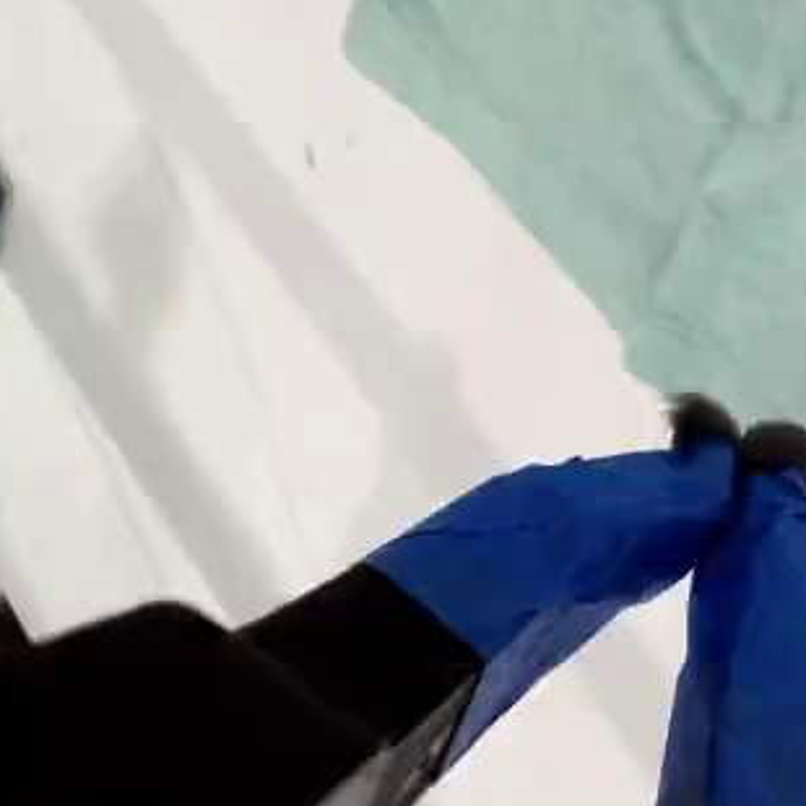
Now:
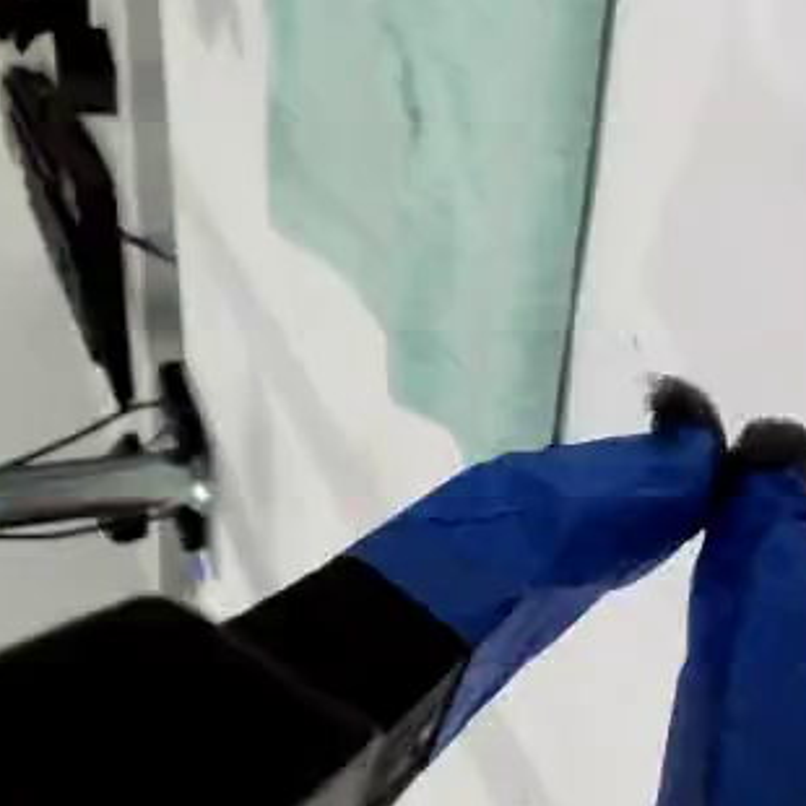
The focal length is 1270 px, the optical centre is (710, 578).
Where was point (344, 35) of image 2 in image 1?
out of view
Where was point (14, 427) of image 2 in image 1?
out of view
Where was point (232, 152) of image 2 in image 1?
out of view
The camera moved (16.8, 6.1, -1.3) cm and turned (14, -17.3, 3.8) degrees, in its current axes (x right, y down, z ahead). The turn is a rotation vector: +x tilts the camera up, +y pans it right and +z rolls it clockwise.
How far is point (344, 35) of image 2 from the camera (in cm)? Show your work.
Same point in image 1: out of view, so can't triangulate
Estimated depth ≈ 37.9 cm
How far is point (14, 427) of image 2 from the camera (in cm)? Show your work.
Same point in image 1: out of view, so can't triangulate
Estimated depth ≈ 94.2 cm
